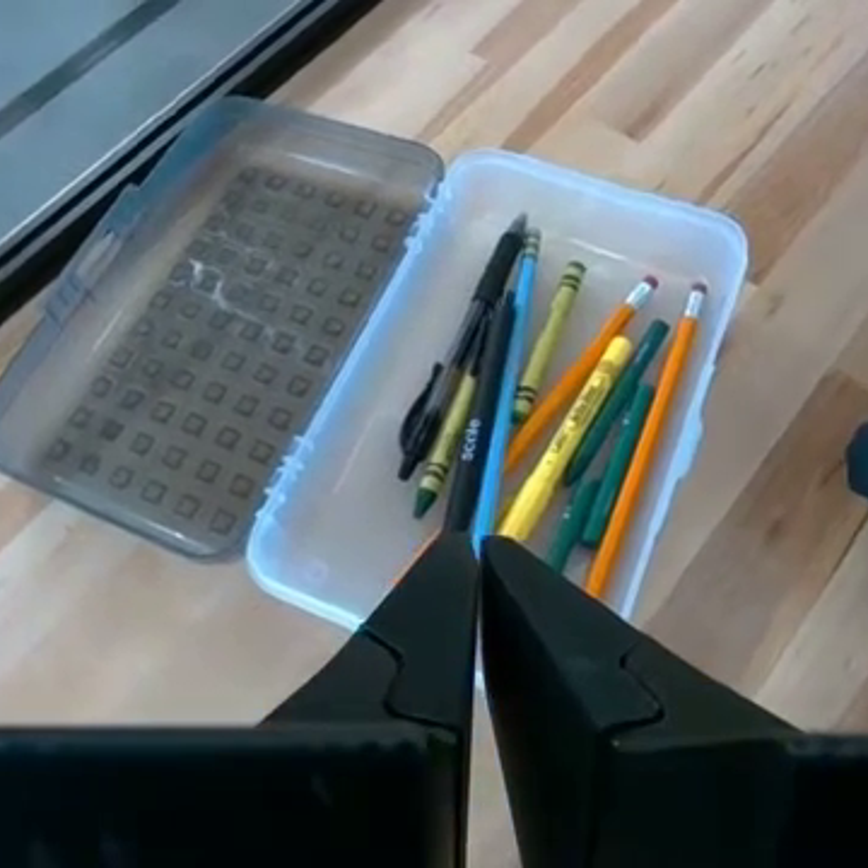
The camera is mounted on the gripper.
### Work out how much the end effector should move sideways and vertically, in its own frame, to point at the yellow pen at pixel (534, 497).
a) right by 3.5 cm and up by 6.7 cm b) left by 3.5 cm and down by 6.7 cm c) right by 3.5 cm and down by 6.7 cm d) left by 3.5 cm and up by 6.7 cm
c)

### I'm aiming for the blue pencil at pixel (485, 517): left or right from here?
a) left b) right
b)

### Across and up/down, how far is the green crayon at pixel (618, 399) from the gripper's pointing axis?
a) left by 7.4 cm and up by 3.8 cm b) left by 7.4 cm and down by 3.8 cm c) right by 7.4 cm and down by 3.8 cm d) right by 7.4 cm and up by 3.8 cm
c)

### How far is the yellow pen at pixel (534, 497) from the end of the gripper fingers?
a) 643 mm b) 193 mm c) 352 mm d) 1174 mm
b)

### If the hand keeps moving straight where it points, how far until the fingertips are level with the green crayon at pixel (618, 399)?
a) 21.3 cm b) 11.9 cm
a)

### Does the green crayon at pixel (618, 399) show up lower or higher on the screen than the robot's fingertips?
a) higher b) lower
a)

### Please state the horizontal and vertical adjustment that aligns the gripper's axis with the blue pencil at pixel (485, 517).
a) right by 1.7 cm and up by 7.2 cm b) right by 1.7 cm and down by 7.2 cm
b)

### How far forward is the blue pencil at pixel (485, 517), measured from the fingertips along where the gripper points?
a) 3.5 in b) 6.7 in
b)

